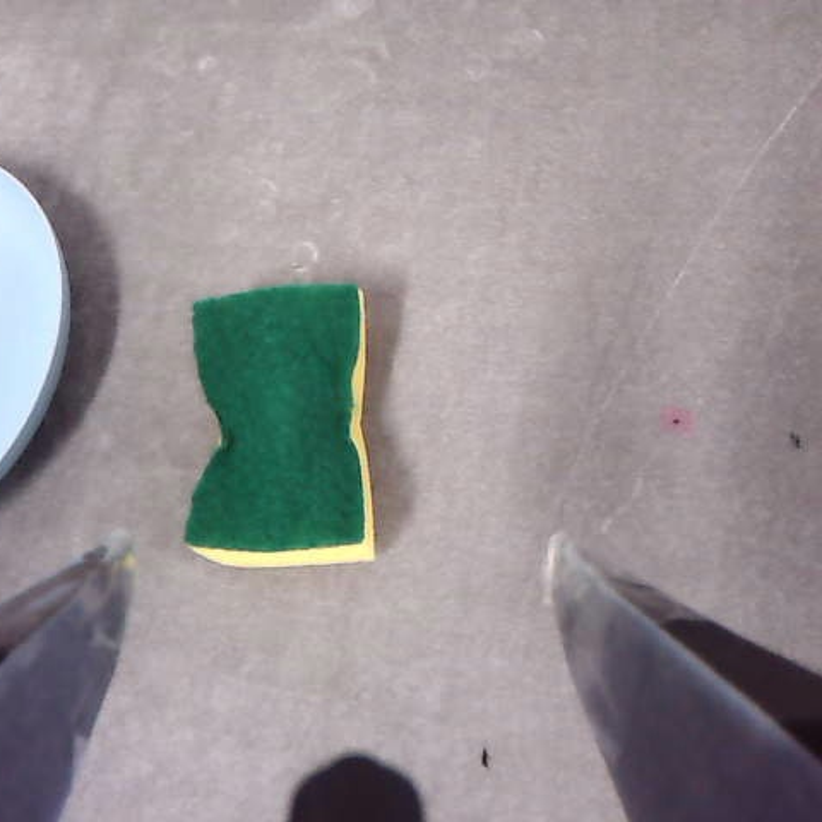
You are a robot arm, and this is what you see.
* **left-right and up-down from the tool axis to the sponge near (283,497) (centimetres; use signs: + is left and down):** (2.0, 5.1)
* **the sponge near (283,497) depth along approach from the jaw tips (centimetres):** 12.0
